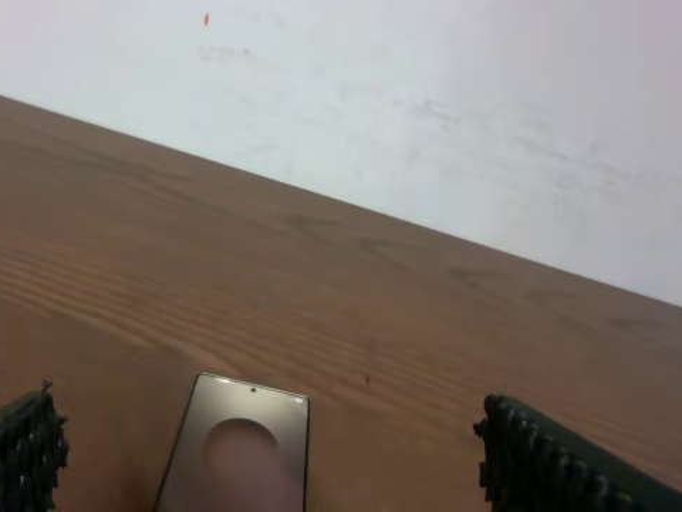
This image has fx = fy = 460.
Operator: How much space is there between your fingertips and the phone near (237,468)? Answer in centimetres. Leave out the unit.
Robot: 19.1
